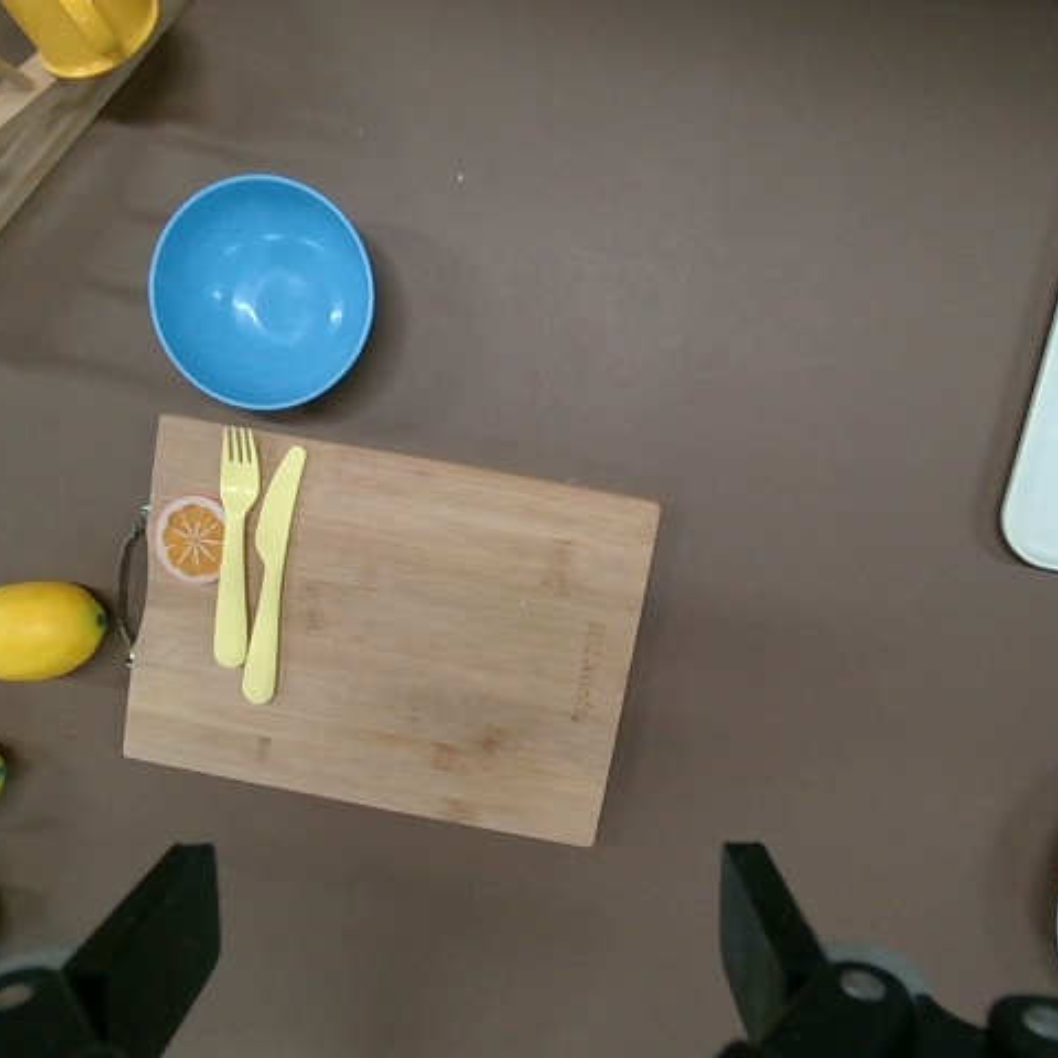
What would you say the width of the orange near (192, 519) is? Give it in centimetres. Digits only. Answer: 4.5
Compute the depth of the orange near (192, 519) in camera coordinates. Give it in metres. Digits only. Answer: 0.557
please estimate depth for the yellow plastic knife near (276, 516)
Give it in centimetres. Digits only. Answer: 55.5
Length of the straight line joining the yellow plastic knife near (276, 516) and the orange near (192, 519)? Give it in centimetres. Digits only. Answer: 5.6
